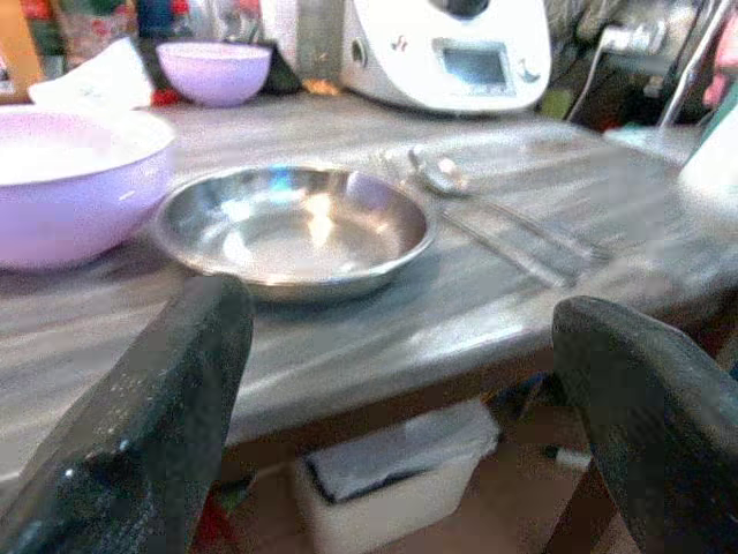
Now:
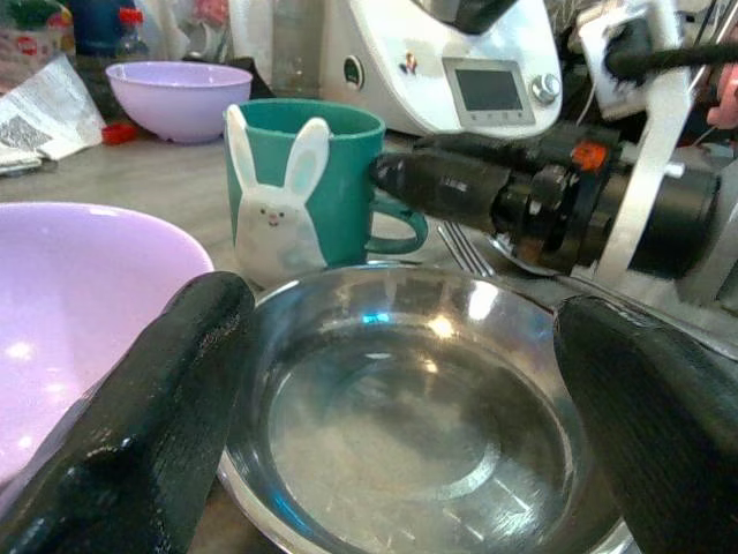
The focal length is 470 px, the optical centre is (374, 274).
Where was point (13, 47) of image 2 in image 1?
[89, 29]
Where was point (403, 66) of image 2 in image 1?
[393, 45]
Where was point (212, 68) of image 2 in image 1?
[242, 48]
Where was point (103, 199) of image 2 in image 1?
hidden
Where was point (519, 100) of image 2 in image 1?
[503, 77]
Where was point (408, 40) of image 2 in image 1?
[402, 24]
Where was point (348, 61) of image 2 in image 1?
[354, 43]
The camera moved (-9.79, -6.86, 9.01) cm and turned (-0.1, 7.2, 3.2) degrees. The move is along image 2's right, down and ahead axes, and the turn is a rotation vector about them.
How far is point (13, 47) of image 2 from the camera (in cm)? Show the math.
Match in image 1: (89, 29)
Lens distortion: small
Without the rotation = (89, 29) rotated by (0.1, -7.2, -3.2) degrees = (-14, 25)
Parallax in x = -14 - 13 = -27 px
Pixels from centre = -14 - 374 = -388 px
Depth = (focal length * move right - pixels from centre * move ahead) / parallax = (470 * (-9.79) - (-388) * 9.01) / (-27) = (-4601.3 - (-3495.88)) / (-27) = -1105.42 / (-27) = 40.9 cm
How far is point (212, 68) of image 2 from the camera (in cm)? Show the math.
Match in image 1: (242, 48)
Lens distortion: small
Without the rotation = (242, 48) rotated by (0.1, -7.2, -3.2) degrees = (162, 46)
Parallax in x = 162 - 212 = -50 px
Pixels from centre = 162 - 374 = -212 px
Depth = (focal length * move right - pixels from centre * move ahead) / parallax = (470 * (-9.79) - (-212) * 9.01) / (-50) = (-4601.3 - (-1910.12)) / (-50) = -2691.18 / (-50) = 53.8 cm
